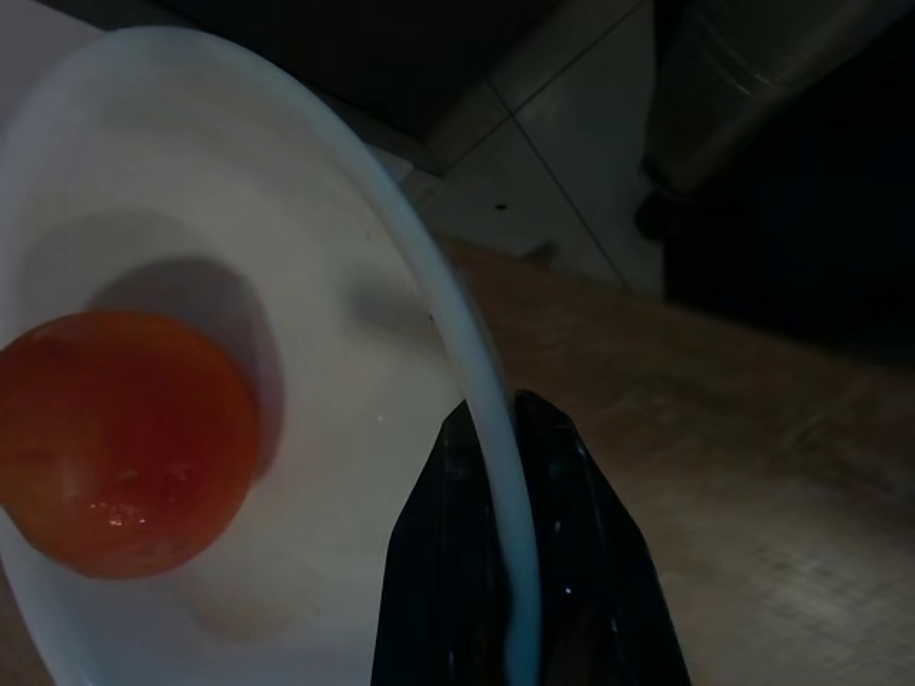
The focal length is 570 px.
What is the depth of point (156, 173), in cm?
13.3
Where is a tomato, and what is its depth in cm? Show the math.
Pixel: (132, 420)
Edges: (130, 312), (130, 576)
Apparent size = 576 - 312 = 264 px
Physical size ≈ 6.0 cm
Depth = focal length * physical size / apparent size = 570 * 6.0 / 264 = 13.0 cm
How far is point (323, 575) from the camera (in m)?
0.142
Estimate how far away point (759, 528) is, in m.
0.168
